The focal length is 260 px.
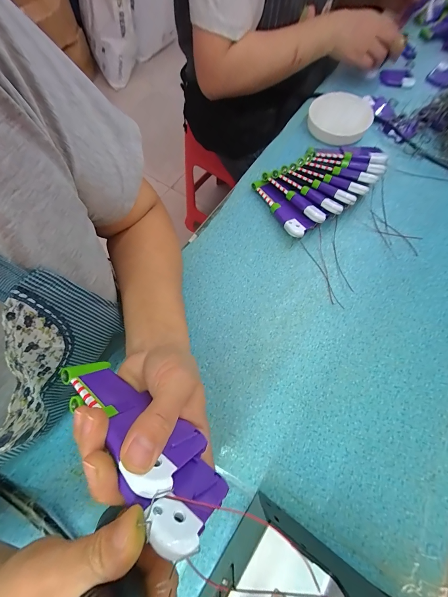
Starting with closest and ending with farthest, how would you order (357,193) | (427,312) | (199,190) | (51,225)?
1. (51,225)
2. (427,312)
3. (357,193)
4. (199,190)

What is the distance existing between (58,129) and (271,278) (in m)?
0.275

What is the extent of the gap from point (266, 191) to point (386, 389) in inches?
12.70

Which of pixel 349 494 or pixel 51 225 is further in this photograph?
pixel 349 494

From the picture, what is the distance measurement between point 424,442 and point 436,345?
12.0 cm

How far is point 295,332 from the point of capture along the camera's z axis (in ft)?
1.109

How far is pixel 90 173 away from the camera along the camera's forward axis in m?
0.210

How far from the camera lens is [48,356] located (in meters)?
0.210

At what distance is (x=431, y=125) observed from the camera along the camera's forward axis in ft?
1.688

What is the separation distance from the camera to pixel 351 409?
304mm

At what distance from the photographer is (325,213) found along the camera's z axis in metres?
0.385

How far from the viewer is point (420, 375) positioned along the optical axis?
0.321m

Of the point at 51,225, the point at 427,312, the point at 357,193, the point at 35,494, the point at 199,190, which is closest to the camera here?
the point at 51,225

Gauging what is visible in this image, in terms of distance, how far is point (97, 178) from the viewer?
0.219 meters

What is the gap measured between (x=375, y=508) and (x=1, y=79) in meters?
0.449

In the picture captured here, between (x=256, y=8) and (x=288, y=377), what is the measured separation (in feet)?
1.924

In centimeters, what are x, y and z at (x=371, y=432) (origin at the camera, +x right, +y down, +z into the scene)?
(16.7, 15.2, 29.5)

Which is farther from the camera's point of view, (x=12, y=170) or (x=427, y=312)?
(x=427, y=312)

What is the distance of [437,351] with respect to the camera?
13.11 inches

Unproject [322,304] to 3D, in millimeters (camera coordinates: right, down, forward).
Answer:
(133, 8, 354)

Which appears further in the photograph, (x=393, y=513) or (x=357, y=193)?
(x=357, y=193)

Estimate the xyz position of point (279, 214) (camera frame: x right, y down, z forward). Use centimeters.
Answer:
(8.3, -12.5, 39.0)

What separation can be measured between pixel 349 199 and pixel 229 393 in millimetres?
325
